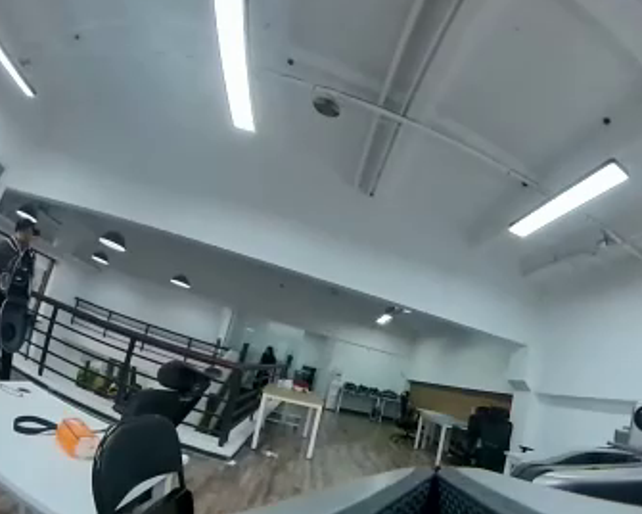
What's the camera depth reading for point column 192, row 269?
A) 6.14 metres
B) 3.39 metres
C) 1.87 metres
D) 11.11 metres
A
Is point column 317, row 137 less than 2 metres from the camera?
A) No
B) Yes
A
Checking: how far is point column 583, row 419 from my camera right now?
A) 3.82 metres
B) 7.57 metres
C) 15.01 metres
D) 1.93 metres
D
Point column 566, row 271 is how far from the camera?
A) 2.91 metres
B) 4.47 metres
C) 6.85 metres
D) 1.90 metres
A
